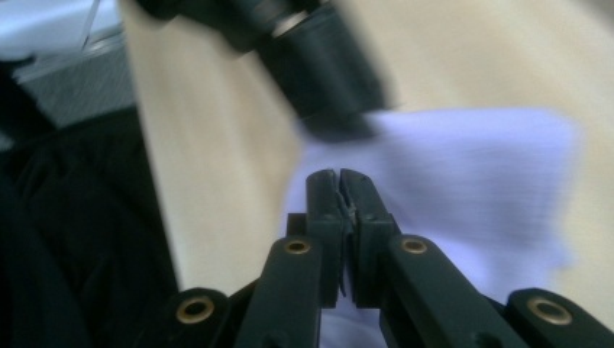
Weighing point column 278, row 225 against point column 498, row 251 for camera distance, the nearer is point column 498, row 251.
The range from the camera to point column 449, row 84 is 152 mm.
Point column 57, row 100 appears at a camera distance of 937 mm.
